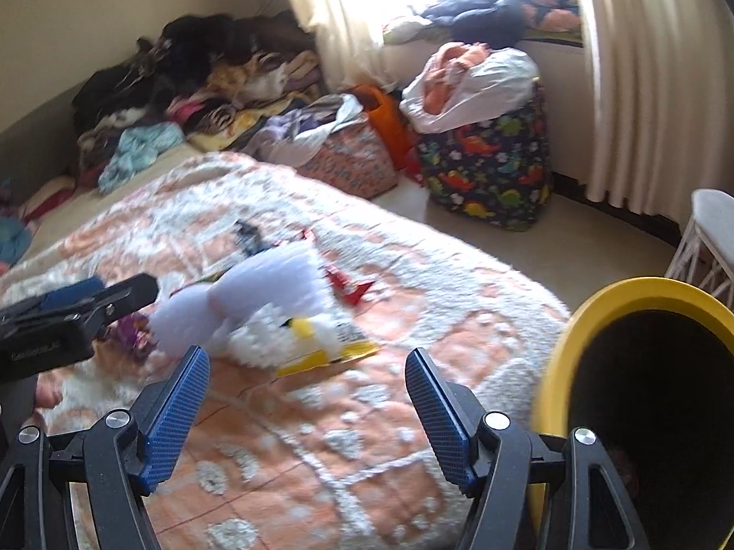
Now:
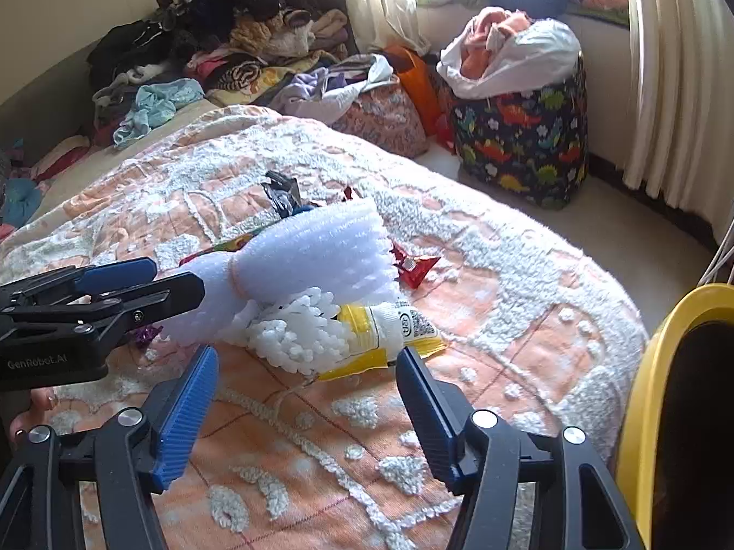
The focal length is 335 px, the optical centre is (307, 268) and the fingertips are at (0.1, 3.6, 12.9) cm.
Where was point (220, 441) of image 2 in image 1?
[206, 427]
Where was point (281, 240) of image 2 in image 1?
[244, 273]
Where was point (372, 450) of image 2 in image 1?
[320, 426]
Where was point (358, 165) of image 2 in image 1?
[315, 209]
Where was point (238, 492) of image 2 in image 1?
[219, 464]
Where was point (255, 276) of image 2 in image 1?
[227, 300]
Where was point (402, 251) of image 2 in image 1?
[343, 278]
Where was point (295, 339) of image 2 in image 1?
[255, 340]
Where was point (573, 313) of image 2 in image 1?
[491, 317]
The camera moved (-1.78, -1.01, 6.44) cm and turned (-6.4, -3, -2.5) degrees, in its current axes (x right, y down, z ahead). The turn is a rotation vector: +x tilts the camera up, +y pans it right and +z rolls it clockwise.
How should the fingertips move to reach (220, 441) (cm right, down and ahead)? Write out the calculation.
In image 1: (206, 427)
Lens distortion: large, but it has little effect on this depth
Corrected for the turn = (206, 427) rotated by (6.4, 3, 2.5) degrees = (223, 378)
Shift in y = 378 − 441 = -63 px
Pixels from centre = 378 − 268 = 110 px
Depth = (focal length × move down − pixels from centre × move ahead) / shift = (335 × (-1.01) − 110 × 6.44) / (-63) = (-338.35 − 708.4) / (-63) = -1046.75 / (-63) = 16.6 cm
Right of the camera ≈ -4.9 cm
Down from the camera ≈ 9.7 cm
Offset = (right, down, depth) − fingertips = (-4.9, 9.7, 16.6) − (0.1, 3.6, 12.9) = (-5.0, 6.1, 3.7) cm
Between the fingers? no
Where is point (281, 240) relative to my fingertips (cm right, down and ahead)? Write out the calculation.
In image 1: (244, 273)
Lens distortion: small
Corrected for the turn = (244, 273) rotated by (6.4, 3, 2.5) degrees = (262, 233)
Shift in x = 262 − 281 = -19 px
Pixels from centre = 262 − 307 = -45 px
Depth = (focal length × move right − pixels from centre × move ahead) / shift = (335 × (-1.78) − (-45) × 6.44) / (-19) = (-596.3 − (-289.8)) / (-19) = -306.5 / (-19) = 16.1 cm
Right of the camera = (x − centre x) × depth / focal length = (281 − 307) × 16.1 / 335 = -1.2 cm
Down from the camera = (y − centre y) × depth / focal length = (240 − 268) × 16.1 / 335 = -1.3 cm
Offset = (right, down, depth) − fingertips = (-1.2, -1.3, 16.1) − (0.1, 3.6, 12.9) = (-1.3, -4.9, 3.2) cm
Between the fingers? no
